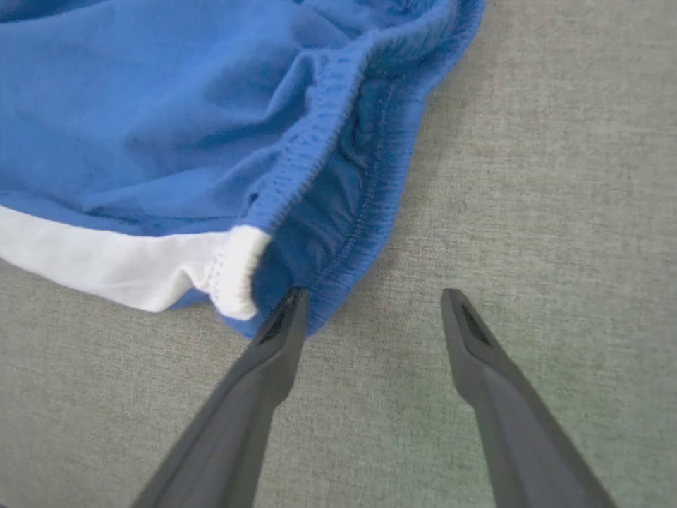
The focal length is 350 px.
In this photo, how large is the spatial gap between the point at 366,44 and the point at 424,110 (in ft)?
0.118

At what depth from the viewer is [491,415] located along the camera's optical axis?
0.216 ft

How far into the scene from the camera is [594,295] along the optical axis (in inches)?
3.90

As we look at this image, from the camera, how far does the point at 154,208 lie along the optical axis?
0.445 feet

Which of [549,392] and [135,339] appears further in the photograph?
[135,339]

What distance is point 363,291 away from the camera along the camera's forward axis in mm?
120

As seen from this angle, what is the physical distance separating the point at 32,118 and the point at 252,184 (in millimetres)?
117

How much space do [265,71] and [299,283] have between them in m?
0.071

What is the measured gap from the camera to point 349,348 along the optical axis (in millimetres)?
117

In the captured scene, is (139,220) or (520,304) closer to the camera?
(520,304)

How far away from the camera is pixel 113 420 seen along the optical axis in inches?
5.47

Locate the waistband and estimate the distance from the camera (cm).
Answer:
(310, 154), 10.0 cm

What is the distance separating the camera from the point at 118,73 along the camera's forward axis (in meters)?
0.148

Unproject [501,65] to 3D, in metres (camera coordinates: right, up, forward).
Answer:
(0.060, 0.070, 0.126)

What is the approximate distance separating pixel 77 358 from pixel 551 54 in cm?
22.2

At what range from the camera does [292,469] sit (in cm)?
11.4

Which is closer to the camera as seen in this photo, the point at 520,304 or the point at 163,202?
the point at 520,304

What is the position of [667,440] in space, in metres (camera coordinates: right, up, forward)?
(0.096, -0.054, 0.084)
